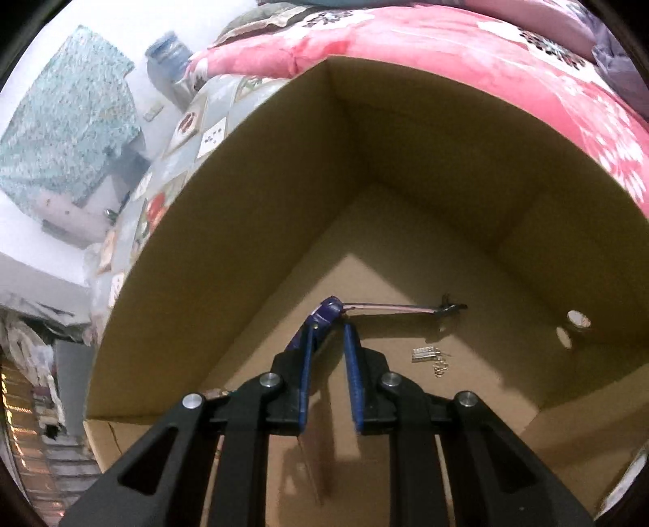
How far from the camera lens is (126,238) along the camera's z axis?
341mm

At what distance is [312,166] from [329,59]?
0.064m

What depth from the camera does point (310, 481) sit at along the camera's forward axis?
0.138 metres

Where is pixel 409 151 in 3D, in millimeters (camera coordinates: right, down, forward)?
(47, -68, 121)

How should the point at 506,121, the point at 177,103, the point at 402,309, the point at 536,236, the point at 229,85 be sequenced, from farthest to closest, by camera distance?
the point at 177,103, the point at 229,85, the point at 402,309, the point at 536,236, the point at 506,121

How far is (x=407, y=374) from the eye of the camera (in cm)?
14.3

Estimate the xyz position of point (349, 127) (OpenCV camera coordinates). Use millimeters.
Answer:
(15, -88, 132)

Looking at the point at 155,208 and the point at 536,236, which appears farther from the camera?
the point at 155,208

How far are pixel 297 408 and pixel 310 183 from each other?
0.395 ft

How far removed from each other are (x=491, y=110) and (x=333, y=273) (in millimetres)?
141

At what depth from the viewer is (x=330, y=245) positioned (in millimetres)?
183

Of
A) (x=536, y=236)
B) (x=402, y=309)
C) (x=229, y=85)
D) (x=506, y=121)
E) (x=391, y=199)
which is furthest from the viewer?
(x=229, y=85)

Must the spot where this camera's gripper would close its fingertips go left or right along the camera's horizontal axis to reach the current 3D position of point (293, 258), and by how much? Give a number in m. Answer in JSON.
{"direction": "left", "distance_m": 0.022}

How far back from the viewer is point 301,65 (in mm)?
267

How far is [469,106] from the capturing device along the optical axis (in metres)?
0.066

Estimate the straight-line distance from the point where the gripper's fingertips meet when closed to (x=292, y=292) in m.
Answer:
0.060

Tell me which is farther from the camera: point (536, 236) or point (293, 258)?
point (293, 258)

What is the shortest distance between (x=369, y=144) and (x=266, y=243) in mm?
90

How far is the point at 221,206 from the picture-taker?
110mm

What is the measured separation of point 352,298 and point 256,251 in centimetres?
7.0

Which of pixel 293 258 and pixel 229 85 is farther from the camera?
pixel 229 85

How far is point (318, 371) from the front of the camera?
0.531 feet

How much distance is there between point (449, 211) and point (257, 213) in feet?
0.385

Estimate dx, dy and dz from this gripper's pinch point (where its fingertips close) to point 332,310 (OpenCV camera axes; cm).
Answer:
(0.4, -1.4, 0.7)

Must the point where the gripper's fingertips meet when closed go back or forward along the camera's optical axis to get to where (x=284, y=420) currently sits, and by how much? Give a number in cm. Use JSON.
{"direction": "back", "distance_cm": 6.7}

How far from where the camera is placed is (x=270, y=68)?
0.305 meters

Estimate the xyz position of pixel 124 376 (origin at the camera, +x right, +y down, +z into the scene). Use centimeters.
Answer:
(-13.3, 6.9, 11.5)
